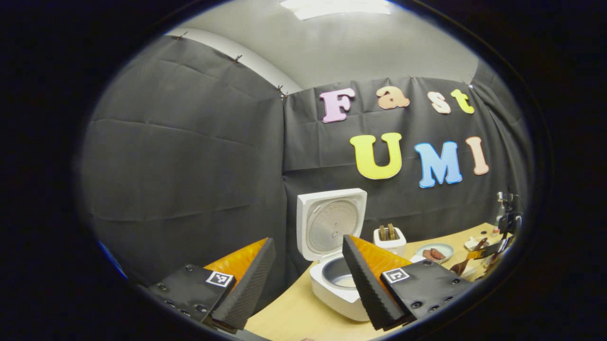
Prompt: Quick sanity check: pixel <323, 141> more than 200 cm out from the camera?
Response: No

